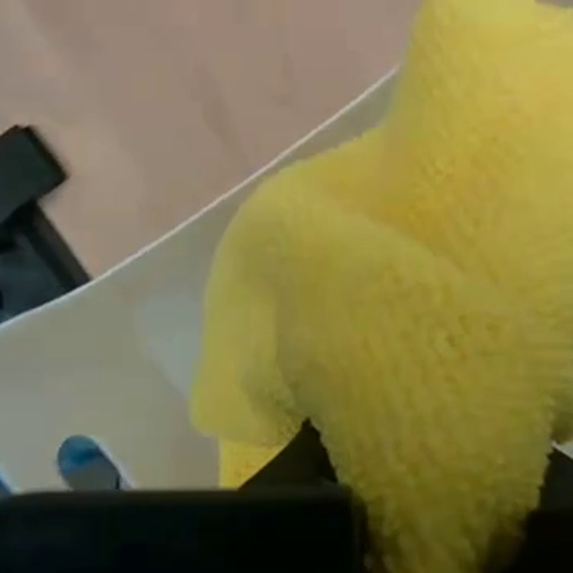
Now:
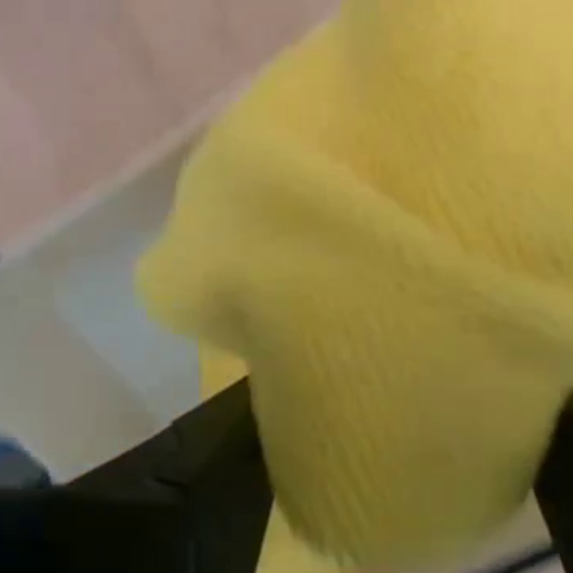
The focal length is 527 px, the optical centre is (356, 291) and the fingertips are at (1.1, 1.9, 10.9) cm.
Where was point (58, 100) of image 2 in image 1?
[154, 155]
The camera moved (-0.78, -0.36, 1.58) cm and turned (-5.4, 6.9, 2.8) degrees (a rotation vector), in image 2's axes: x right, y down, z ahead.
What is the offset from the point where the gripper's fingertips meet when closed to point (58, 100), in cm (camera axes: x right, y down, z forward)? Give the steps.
Match in image 1: (154, 155)
Lens distortion: small
Without the rotation = (154, 155) rotated by (5.4, -6.9, -2.8) degrees = (61, 104)
Shift in y = 104 - 100 = 4 px, too small to triangulate
Depth by eye: about 15.8 cm
Right of the camera = (x - centre x) * depth / focal length = (58 - 356) * 15.8 / 527 = -8.9 cm
Down from the camera = (y - centre y) * depth / focal length = (100 - 291) * 15.8 / 527 = -5.7 cm
Offset = (right, down, depth) - fingertips = (-8.9, -5.7, 15.8) - (1.1, 1.9, 10.9) = (-10.0, -7.6, 4.9) cm
Between the fingers? no
